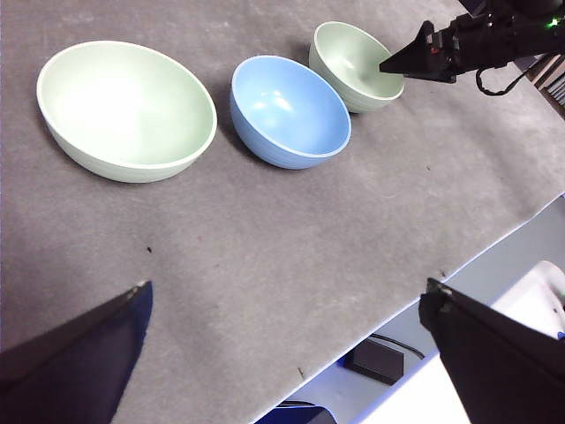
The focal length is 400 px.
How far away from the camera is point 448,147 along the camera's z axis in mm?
612

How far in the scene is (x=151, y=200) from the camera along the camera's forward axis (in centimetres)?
35.2

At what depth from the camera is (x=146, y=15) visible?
1.549 feet

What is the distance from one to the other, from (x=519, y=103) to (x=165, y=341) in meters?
0.816

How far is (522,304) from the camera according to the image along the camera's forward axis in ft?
1.642

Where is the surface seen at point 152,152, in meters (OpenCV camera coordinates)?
(-0.125, -0.055, 0.368)

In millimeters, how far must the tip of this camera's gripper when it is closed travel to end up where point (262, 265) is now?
235

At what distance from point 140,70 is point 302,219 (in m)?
0.209

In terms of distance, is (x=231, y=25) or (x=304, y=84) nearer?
(x=304, y=84)

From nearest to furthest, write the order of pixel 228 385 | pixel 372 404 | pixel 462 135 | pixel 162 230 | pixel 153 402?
pixel 153 402
pixel 228 385
pixel 162 230
pixel 372 404
pixel 462 135

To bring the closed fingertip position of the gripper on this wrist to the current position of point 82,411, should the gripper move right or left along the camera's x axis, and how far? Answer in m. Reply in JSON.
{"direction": "left", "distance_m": 0.047}

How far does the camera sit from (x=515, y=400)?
0.087 metres

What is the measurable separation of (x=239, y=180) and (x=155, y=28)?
0.718 ft

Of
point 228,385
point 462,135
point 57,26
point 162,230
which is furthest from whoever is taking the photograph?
point 462,135

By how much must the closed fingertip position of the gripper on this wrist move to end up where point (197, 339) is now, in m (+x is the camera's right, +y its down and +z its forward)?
(-0.070, 0.070, 0.175)

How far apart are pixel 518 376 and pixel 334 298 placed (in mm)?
298

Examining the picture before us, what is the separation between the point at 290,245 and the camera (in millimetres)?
392

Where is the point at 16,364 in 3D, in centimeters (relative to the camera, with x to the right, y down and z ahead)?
(-5.5, 3.1, 8.1)

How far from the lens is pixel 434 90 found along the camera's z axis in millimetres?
687

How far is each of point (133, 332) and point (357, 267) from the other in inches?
12.71

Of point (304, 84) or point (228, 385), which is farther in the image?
point (304, 84)

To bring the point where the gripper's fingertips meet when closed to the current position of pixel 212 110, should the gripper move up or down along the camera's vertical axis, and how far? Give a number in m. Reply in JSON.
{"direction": "up", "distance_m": 0.119}

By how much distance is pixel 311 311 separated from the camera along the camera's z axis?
36.2cm

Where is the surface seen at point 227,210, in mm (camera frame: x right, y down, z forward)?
(-59, -2, 380)

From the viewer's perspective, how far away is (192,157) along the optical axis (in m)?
0.324

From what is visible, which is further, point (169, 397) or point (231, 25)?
point (231, 25)

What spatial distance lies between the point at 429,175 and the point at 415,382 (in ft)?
0.931
